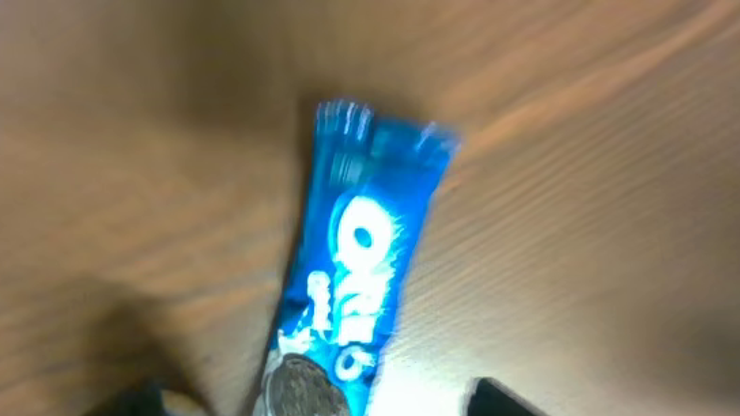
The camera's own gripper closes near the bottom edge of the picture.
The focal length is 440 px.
What is the blue Oreo pack @ (382, 157)'s position relative to the fingertips, in the tool frame? Use centimeters. A rough figure will do. -> You'd move 3 cm right, 2 cm up and 12 cm forward.
